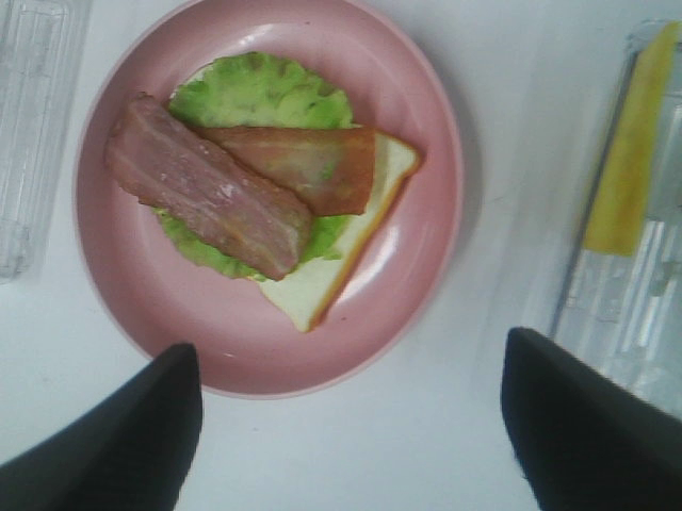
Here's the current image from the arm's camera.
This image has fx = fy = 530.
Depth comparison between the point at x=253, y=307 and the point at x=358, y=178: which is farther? Looks like the point at x=253, y=307.
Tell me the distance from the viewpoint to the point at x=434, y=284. It's roughly 24.8 cm from the lens.
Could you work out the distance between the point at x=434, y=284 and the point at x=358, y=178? I get 6.1 cm.
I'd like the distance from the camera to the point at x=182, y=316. That's 30.3 cm.
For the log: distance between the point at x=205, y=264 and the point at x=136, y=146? Close to 7.3 cm.
